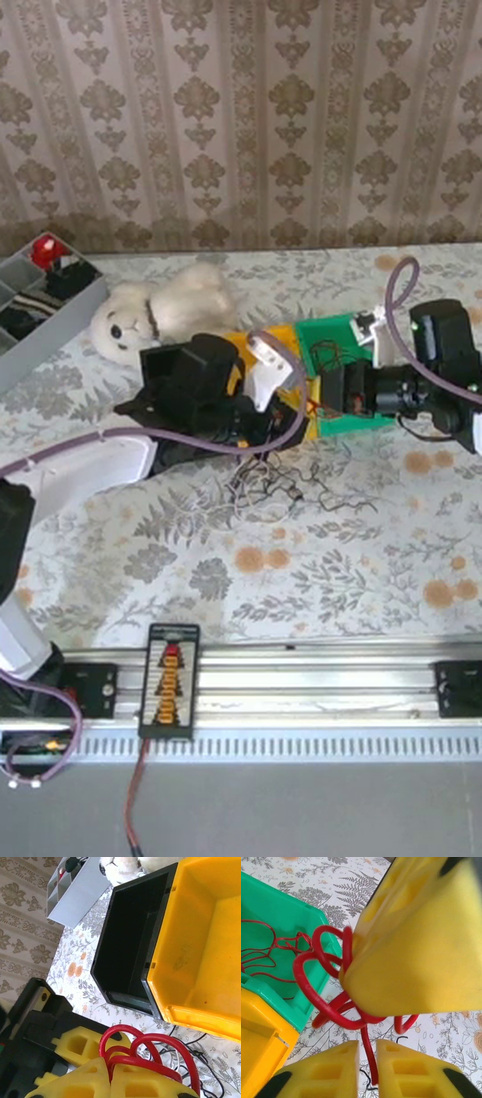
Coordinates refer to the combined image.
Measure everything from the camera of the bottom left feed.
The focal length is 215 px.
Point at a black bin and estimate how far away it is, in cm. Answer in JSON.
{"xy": [127, 945], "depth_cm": 35.2}
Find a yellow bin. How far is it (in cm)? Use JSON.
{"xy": [221, 939], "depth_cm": 25.7}
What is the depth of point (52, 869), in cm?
66.1
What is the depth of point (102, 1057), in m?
0.093
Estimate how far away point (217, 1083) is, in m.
0.226
